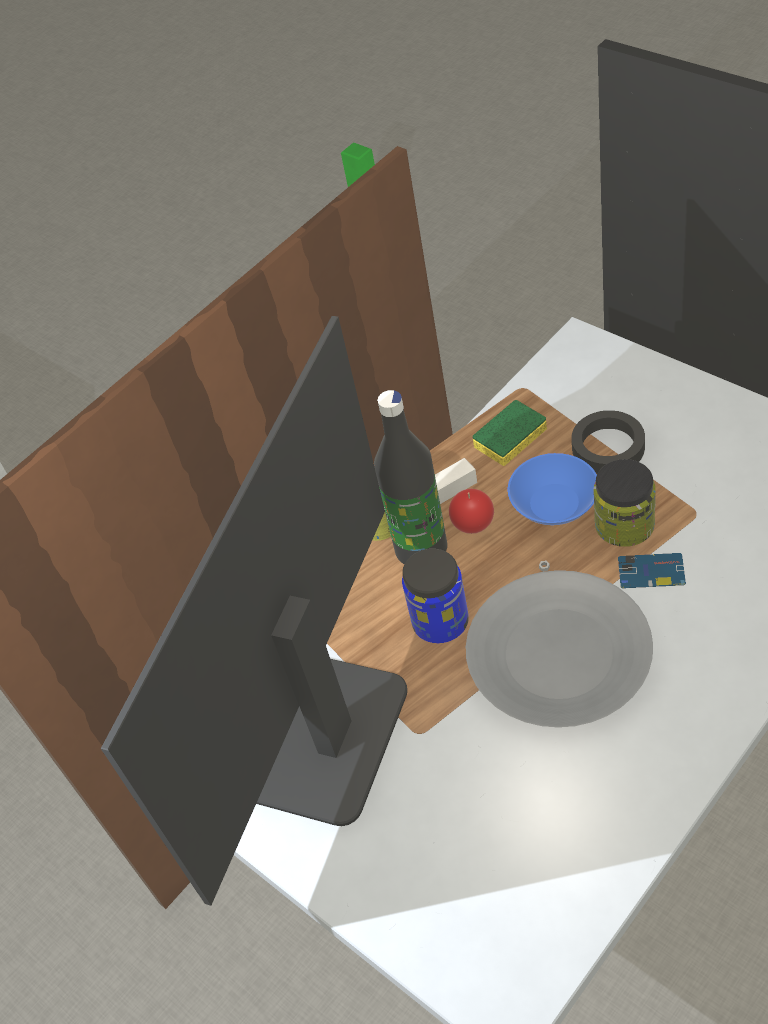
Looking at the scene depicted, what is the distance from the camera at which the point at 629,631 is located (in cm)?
161.8

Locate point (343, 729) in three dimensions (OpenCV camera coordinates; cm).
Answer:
(-5.1, 27.5, 157.7)

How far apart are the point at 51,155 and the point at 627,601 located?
10.943ft

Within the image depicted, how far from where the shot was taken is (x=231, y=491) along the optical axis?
6.797 feet

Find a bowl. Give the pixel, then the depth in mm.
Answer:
(552, 488), 1801 mm

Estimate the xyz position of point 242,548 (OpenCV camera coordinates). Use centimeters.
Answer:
(-14.4, 3.7, 126.9)

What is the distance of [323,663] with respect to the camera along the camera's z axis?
1.469 metres

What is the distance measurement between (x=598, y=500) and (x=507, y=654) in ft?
0.794

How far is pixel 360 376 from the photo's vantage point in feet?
7.273

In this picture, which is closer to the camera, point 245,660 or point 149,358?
point 245,660

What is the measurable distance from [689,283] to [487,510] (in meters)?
0.533

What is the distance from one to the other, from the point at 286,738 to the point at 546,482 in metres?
0.533

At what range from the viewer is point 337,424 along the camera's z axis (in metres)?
1.453

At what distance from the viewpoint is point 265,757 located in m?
1.421

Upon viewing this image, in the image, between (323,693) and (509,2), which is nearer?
(323,693)

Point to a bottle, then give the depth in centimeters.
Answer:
[407,484], 161.4 centimeters

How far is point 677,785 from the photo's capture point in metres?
1.489

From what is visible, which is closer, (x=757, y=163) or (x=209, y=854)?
(x=209, y=854)

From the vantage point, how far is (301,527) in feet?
4.609
